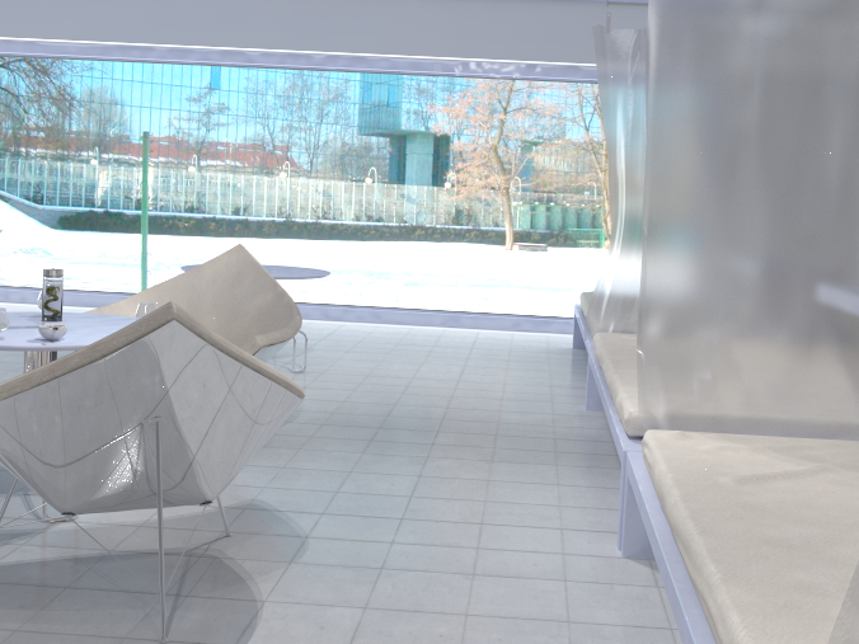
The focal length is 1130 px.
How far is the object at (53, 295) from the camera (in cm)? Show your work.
Endpoints: (51, 268), (51, 323)
Actual size ≈ 17.6 cm
Apparent size = 323 - 268 = 55 px
Distance = focal length * actual size / apparent size = 1130 * 17.6 / 55 = 361.6 cm
